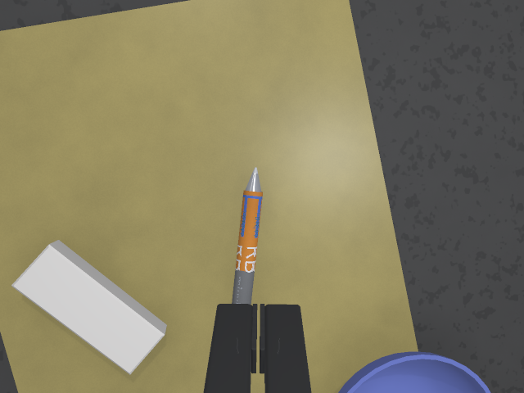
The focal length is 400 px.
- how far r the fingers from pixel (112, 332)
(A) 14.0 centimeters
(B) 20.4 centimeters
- A
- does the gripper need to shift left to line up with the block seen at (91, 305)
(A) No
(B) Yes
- B
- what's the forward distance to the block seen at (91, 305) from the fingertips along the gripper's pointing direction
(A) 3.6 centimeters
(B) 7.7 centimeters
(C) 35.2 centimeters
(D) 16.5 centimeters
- B
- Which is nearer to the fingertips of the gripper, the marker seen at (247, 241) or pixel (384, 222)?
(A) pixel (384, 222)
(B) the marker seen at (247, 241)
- B
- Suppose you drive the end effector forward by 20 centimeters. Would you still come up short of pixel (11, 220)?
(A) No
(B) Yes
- A
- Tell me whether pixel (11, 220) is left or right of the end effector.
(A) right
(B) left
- B
